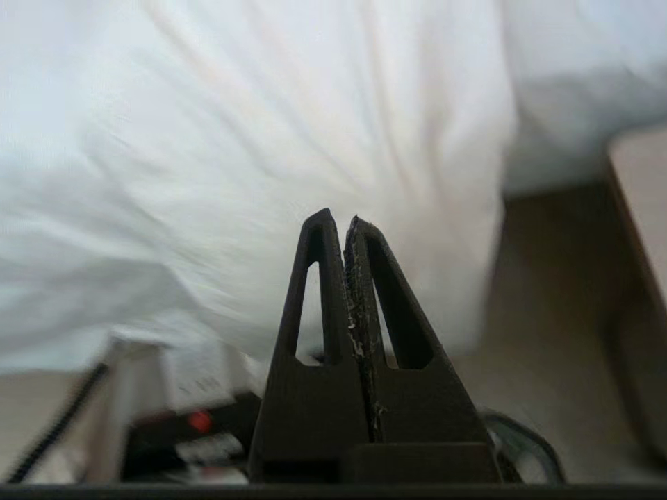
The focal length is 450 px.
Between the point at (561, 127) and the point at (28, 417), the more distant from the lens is the point at (28, 417).
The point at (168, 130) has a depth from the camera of 335 millimetres.
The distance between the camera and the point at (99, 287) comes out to 542 millimetres.
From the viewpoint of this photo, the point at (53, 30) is 413 millimetres away.
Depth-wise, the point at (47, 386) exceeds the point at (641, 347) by 199 millimetres.
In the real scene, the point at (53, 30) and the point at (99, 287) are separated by 287 millimetres, point to point.
